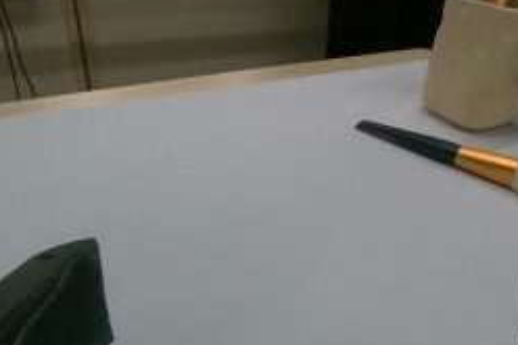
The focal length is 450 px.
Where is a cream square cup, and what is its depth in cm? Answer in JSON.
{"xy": [496, 40], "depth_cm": 37.3}
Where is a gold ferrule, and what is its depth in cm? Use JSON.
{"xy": [496, 168], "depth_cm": 34.0}
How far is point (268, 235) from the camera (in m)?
0.275
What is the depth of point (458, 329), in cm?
22.4
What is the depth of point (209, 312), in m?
0.222
